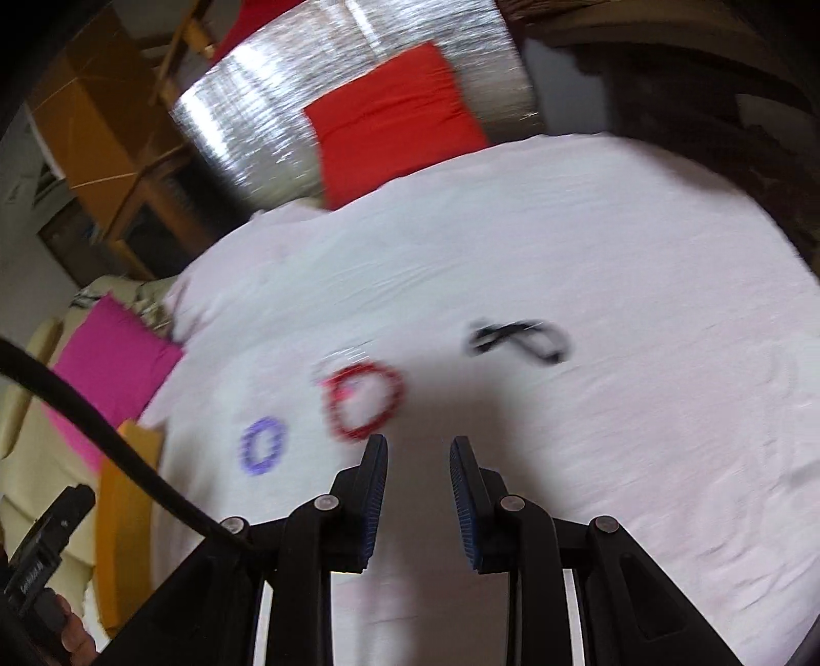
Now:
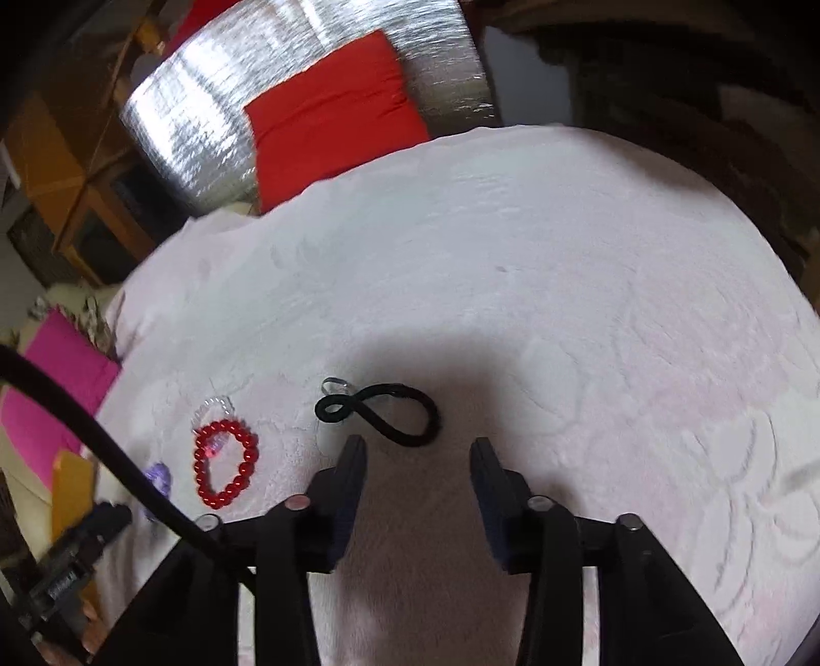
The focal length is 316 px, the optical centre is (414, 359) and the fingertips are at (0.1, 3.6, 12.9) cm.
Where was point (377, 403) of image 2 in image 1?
[522, 335]
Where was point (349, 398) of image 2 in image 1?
[497, 332]
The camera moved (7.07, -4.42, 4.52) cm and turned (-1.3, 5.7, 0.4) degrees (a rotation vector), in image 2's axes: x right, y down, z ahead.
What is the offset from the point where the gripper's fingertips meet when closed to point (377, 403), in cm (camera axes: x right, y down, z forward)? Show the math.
Match in image 1: (522, 335)
Lens distortion: small
Corrected for the turn = (522, 335) rotated by (1.3, -5.7, -0.4) degrees = (488, 328)
Disparity in x = 488 - 377 = 111 px
Pixels from centre = 488 - 414 = 74 px
Depth = (focal length × move right - pixels from centre × move ahead) / disparity = (316 × 7.07 - 74 × 4.52) / 111 = (2234.12 - 334.48) / 111 = 1899.64 / 111 = 17.1 cm
Right of the camera = (x - centre x) × depth / focal length = (377 - 414) × 17.1 / 316 = -2.0 cm
Down from the camera = (y - centre y) × depth / focal length = (403 - 359) × 17.1 / 316 = 2.4 cm
From the fingertips = (right, down, depth) - fingertips = (-2.0, 2.4, 17.1) - (0.1, 3.6, 12.9) = (-2.1, -1.2, 4.2) cm
If I closed now, would that point be between the fingertips? no
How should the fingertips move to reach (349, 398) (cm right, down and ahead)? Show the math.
Match in image 1: (497, 332)
Lens distortion: small
Corrected for the turn = (497, 332) rotated by (1.3, -5.7, -0.4) degrees = (464, 325)
Disparity in x = 464 - 349 = 115 px
Pixels from centre = 464 - 414 = 50 px
Depth = (focal length × move right - pixels from centre × move ahead) / disparity = (316 × 7.07 - 50 × 4.52) / 115 = (2234.12 - 226) / 115 = 2008.12 / 115 = 17.5 cm
Right of the camera = (x - centre x) × depth / focal length = (349 - 414) × 17.5 / 316 = -3.6 cm
Down from the camera = (y - centre y) × depth / focal length = (398 - 359) × 17.5 / 316 = 2.2 cm
From the fingertips = (right, down, depth) - fingertips = (-3.6, 2.2, 17.5) - (0.1, 3.6, 12.9) = (-3.7, -1.4, 4.6) cm
If I closed now, would that point be between the fingertips? no
